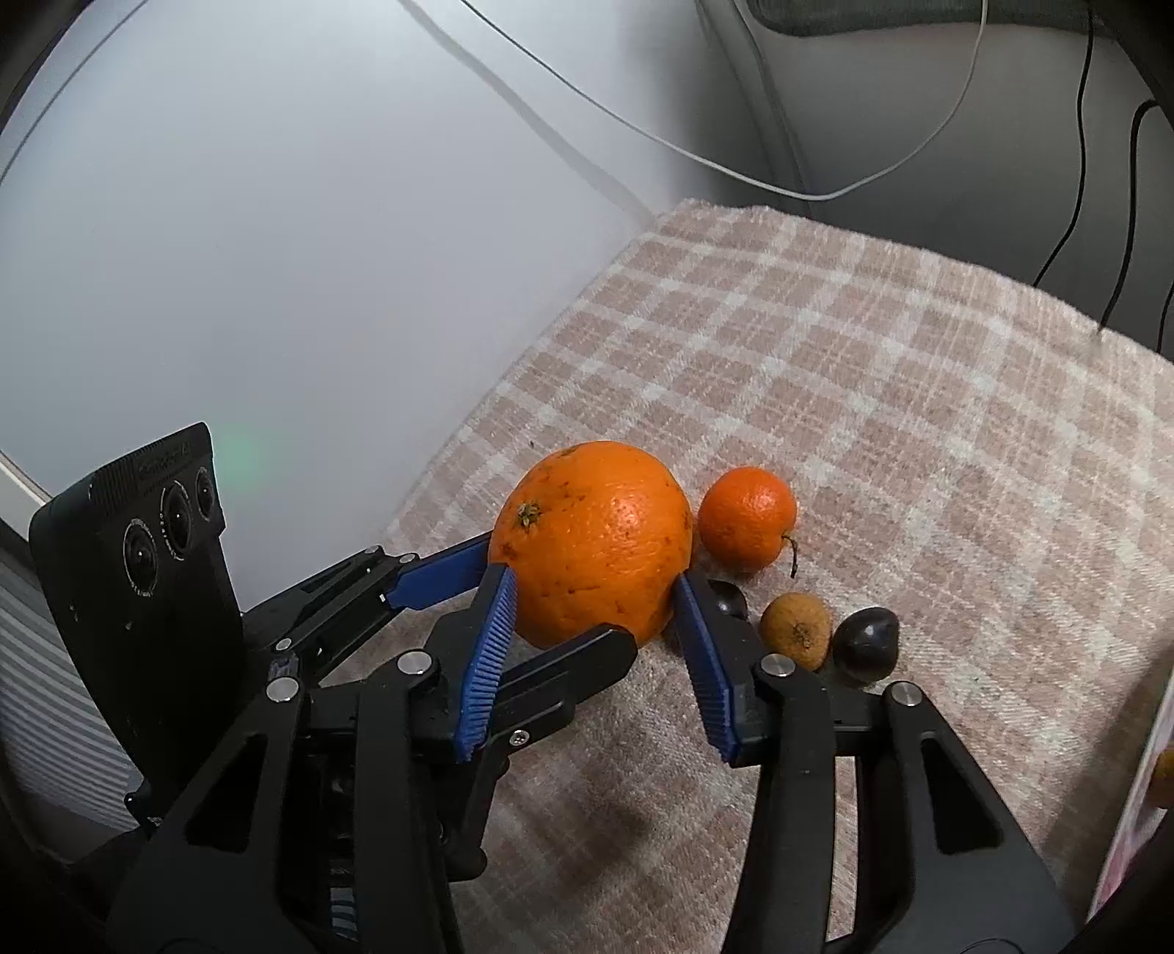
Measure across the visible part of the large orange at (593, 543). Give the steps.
Physical span ≈ 6.2 cm
Endpoints: (489, 547), (691, 540)
Span in pixels = √((691 − 489)² + (547 − 540)²) = 202 px
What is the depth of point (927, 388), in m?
0.16
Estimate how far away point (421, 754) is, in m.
0.06
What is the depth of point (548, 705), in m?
0.10
